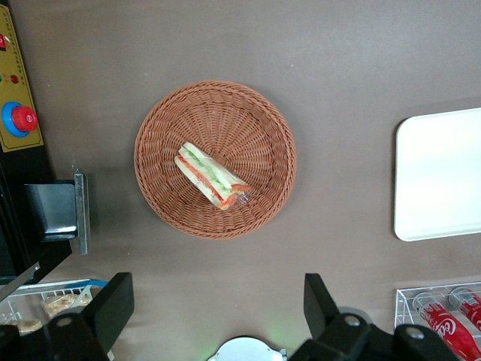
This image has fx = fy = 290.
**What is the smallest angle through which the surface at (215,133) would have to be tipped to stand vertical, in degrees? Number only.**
86

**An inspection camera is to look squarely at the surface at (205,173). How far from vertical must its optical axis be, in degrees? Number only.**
48

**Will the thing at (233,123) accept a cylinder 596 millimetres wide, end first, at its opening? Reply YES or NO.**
NO

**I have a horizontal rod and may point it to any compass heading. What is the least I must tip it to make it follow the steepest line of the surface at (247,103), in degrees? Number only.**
62

